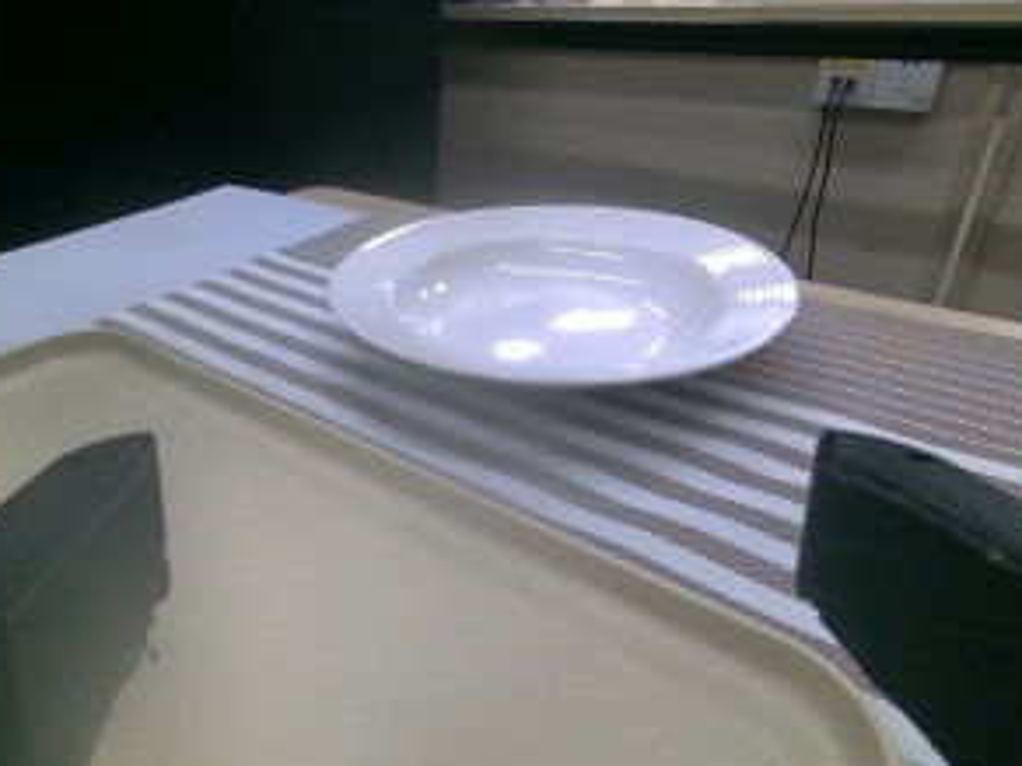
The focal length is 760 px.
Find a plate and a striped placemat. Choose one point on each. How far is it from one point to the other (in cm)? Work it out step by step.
Plate: at (530, 295), depth ≈ 40.5 cm
Striped placemat: at (663, 466), depth ≈ 28.0 cm
Gap in the image plane ≈ 8.8 cm
Depth gap = 40.5 - 28.0 = 12.5 cm
Distance = √(gap in the image plane² + depth gap²) = √(8.8² + 12.5²) = 15.3 cm
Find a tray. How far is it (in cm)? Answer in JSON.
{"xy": [432, 676], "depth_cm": 20.2}
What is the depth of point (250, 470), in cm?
28.8
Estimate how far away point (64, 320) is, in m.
0.433
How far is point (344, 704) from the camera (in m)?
0.197
